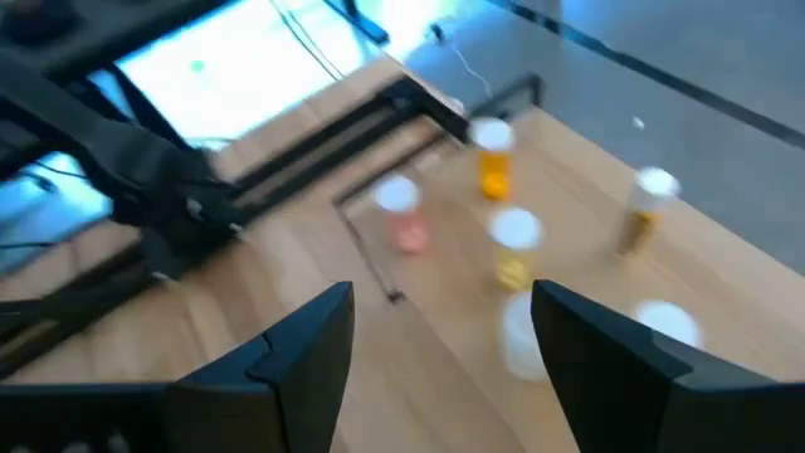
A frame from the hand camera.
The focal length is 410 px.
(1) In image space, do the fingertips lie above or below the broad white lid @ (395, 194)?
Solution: The fingertips appear below the broad white lid @ (395, 194) in the 2D image.
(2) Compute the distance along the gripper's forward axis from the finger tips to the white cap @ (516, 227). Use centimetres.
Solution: That'd be 11.8 centimetres.
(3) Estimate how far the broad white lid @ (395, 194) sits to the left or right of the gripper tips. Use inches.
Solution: I'd say 0.8 inches left.
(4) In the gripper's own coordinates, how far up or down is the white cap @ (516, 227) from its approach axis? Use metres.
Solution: Shift 0.024 metres down.
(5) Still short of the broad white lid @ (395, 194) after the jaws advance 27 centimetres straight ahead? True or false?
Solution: false
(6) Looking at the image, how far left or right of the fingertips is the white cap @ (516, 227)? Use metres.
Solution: That's 0.048 metres right.
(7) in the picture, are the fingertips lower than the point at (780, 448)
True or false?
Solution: False.
